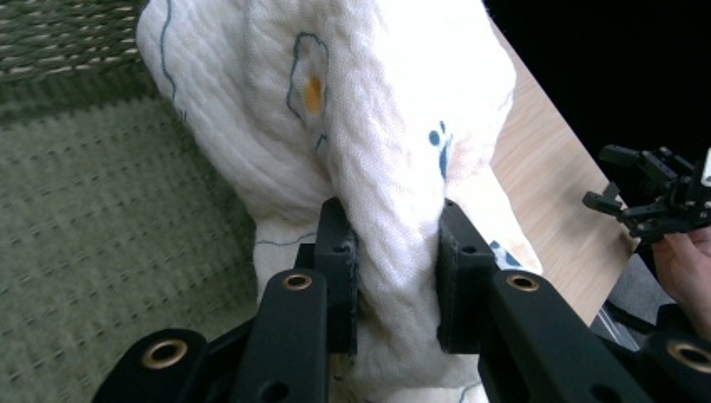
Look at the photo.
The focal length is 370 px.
**The point at 431,108 — depth, in m?**
0.08 meters

**The point at 403,185 and the point at 36,338: which is further from the camera?**
the point at 36,338

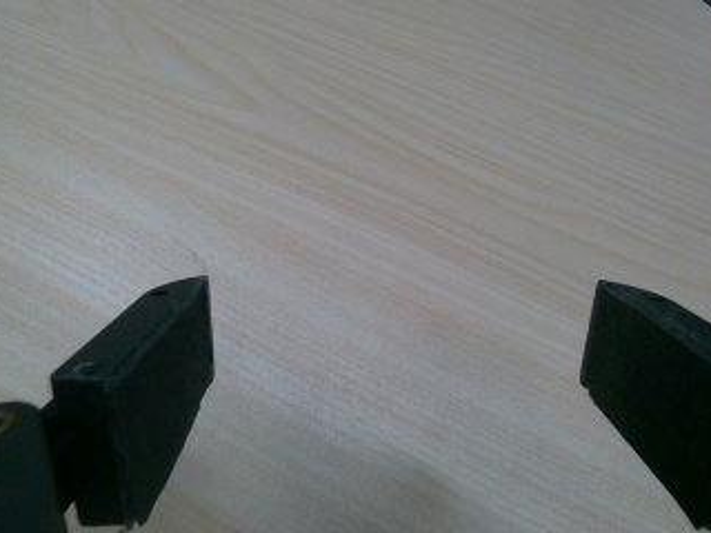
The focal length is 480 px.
**The point at 232,414 — depth, in m?**
0.12 meters

**The point at 685,227 and the point at 89,98: which is further from the camera?**
the point at 685,227

